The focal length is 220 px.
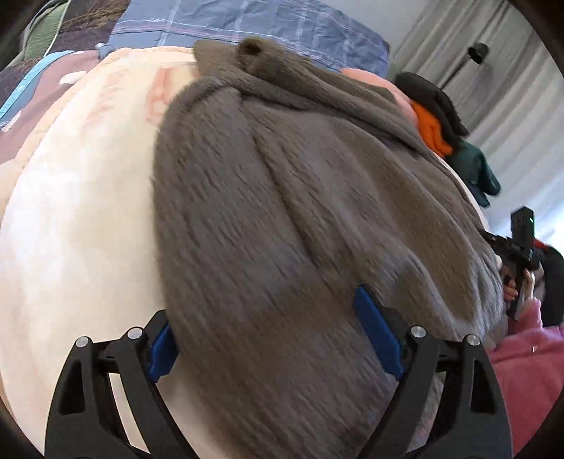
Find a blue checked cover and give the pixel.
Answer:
[246,25]

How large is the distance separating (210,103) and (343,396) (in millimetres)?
209

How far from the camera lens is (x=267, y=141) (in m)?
0.14

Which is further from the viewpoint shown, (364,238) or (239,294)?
(364,238)

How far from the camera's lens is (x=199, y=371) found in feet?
0.25

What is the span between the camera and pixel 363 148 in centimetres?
17.7

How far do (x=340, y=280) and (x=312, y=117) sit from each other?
0.16 meters

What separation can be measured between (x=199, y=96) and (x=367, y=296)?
187 millimetres

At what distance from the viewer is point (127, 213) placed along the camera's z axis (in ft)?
0.39

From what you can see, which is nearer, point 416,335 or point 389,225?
point 416,335

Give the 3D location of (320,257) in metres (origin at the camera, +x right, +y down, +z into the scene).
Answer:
(0.023, 0.015, 0.116)

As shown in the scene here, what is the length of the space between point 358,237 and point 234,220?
7.0cm

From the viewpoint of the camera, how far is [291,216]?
0.12 metres

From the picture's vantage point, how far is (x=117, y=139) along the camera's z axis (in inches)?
5.77

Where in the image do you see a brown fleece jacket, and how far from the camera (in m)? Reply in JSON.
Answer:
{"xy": [299, 197], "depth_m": 0.126}

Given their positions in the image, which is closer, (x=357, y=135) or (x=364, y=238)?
(x=364, y=238)

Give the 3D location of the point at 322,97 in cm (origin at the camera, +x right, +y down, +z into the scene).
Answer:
(4.7, -14.3, 20.0)

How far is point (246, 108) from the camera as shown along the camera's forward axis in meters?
0.16

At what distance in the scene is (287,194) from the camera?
0.416 feet
